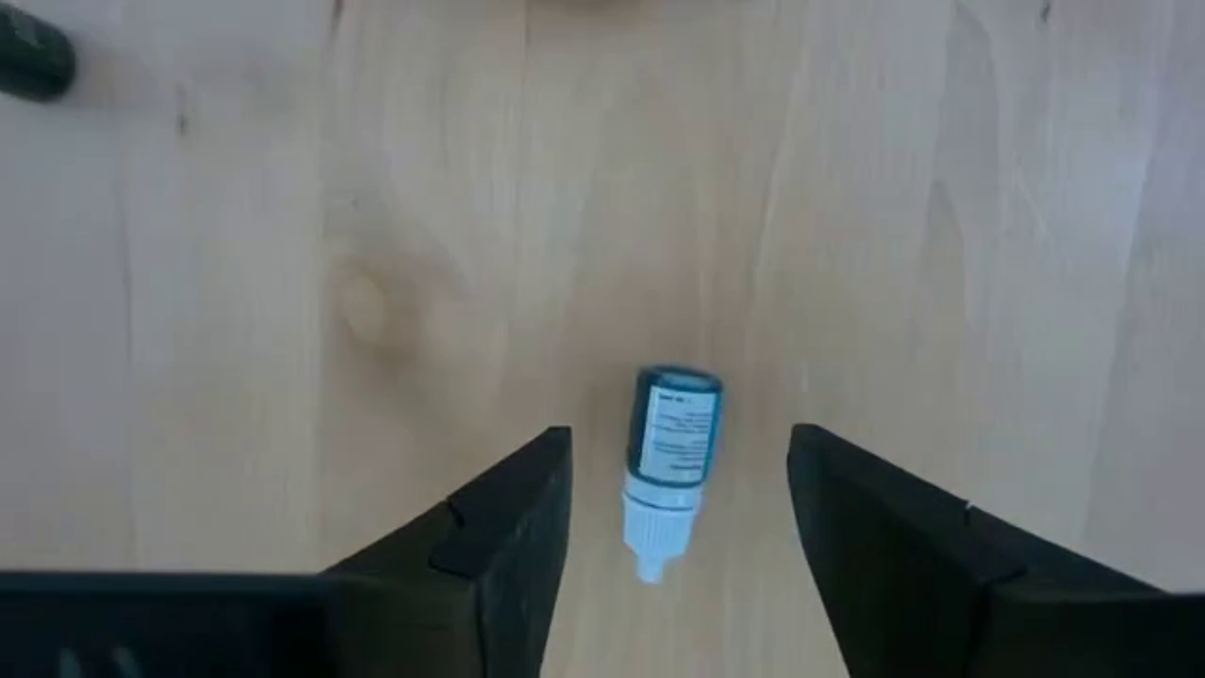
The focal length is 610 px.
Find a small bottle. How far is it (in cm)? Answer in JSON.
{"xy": [680, 392], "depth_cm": 12.9}
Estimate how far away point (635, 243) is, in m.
0.14
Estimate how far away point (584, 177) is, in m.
0.14
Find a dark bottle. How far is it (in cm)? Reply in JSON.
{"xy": [34, 46], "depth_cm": 13.3}
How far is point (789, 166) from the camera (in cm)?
14.1
